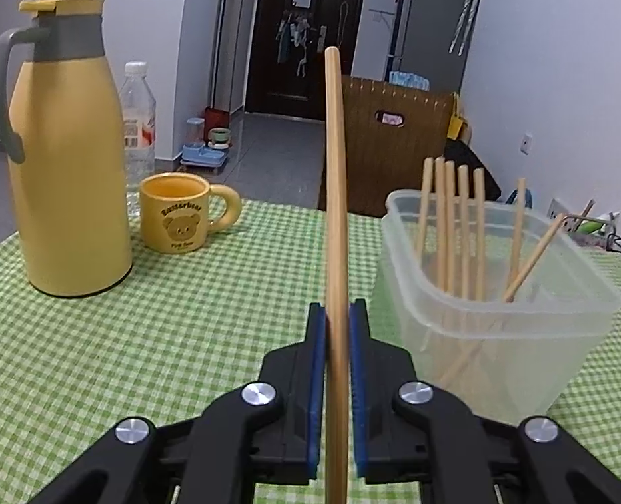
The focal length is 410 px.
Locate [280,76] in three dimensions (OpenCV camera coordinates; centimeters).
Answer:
(-36.0, -201.2, 440.8)

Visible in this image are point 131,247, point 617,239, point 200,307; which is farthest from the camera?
point 617,239

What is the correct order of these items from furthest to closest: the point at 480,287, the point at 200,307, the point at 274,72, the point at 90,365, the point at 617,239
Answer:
1. the point at 274,72
2. the point at 617,239
3. the point at 200,307
4. the point at 90,365
5. the point at 480,287

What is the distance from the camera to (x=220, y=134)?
294.6 cm

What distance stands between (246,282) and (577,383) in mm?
409

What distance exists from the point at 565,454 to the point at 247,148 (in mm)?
3526

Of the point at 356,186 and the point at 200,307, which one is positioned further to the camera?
the point at 356,186

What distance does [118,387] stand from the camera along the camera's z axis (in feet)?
1.054

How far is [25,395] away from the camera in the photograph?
283mm

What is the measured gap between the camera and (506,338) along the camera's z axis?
0.200 m

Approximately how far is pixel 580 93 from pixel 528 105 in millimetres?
467

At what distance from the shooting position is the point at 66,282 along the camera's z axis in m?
0.395

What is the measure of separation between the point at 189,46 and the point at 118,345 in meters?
2.685

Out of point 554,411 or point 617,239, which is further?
point 617,239

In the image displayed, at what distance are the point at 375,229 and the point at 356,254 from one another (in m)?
0.098

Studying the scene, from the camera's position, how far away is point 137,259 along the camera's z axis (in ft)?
1.630

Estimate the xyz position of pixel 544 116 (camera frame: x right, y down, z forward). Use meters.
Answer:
(1.077, -0.606, 1.590)

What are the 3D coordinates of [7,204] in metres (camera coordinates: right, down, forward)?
(-1.912, -0.246, 2.051)

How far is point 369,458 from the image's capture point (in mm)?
70

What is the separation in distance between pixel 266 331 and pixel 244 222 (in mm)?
248

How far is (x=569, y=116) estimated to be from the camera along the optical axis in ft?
4.551

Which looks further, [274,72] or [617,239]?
[274,72]

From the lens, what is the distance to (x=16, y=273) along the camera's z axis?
0.416m
